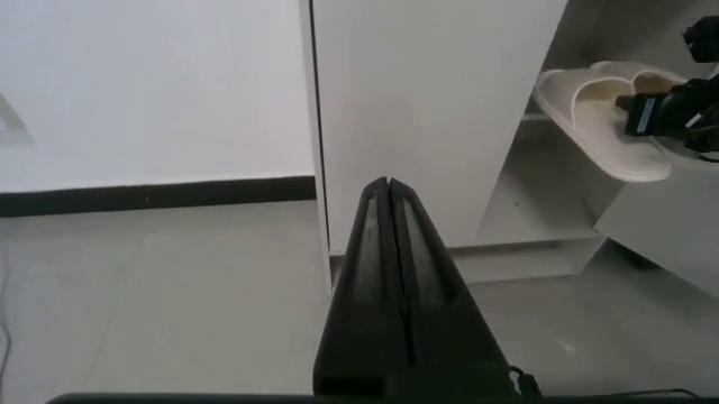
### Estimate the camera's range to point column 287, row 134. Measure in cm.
77.6 centimetres

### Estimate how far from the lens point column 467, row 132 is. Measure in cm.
47.7 centimetres

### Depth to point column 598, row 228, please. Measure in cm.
68.5 centimetres

